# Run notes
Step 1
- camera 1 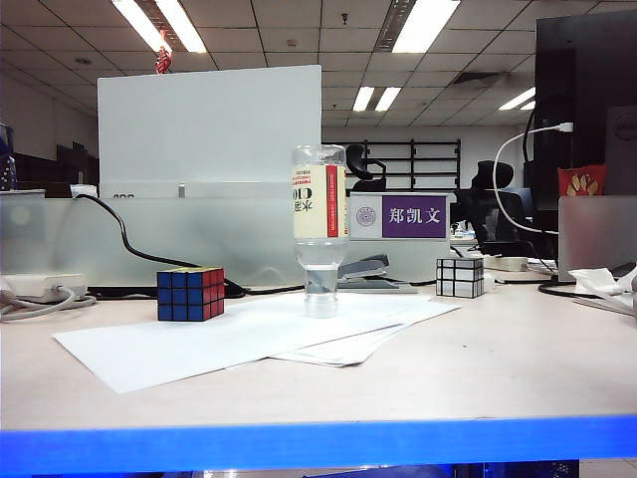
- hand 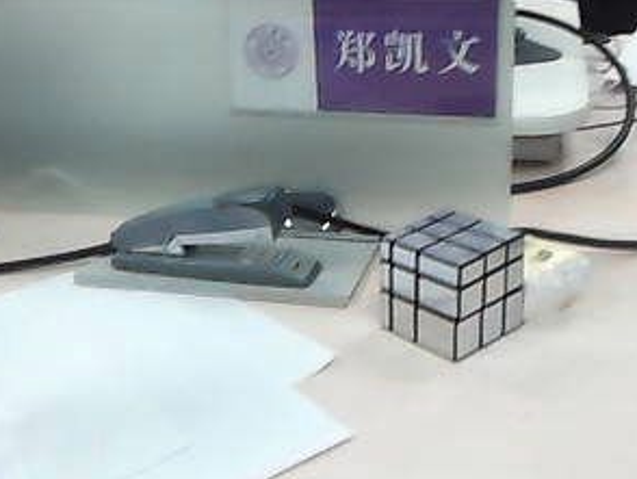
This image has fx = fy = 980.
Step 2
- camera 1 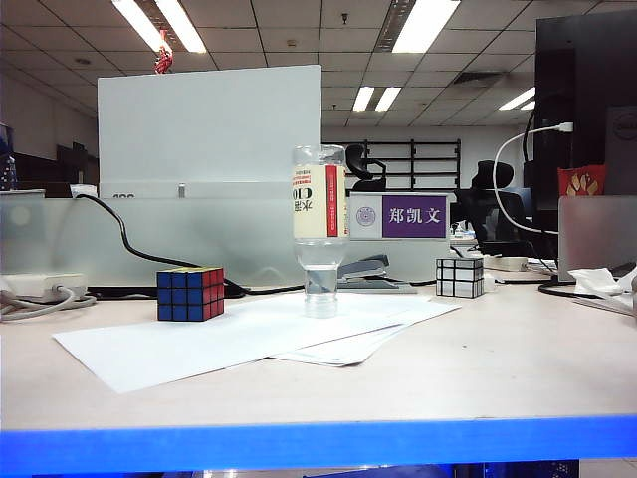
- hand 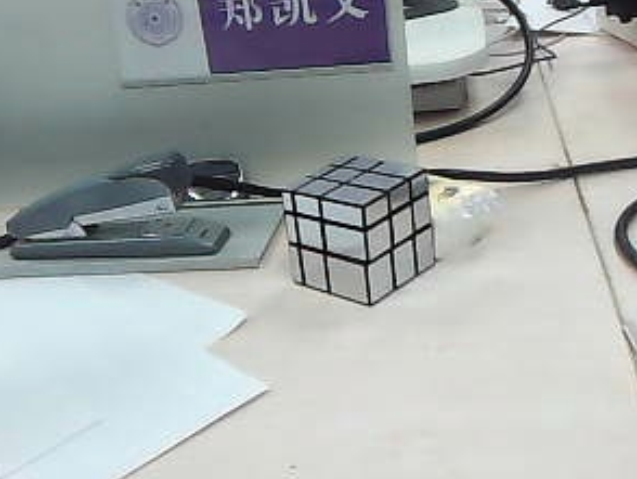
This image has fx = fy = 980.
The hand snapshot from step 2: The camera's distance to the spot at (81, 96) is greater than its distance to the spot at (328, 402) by 0.231 m.
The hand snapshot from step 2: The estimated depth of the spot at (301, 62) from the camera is 0.637 m.
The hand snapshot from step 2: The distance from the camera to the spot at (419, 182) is 0.525 m.
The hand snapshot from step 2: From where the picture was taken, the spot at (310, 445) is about 0.413 m away.
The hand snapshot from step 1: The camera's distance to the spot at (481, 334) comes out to 0.532 m.
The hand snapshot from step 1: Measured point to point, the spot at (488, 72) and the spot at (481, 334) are 0.185 m apart.
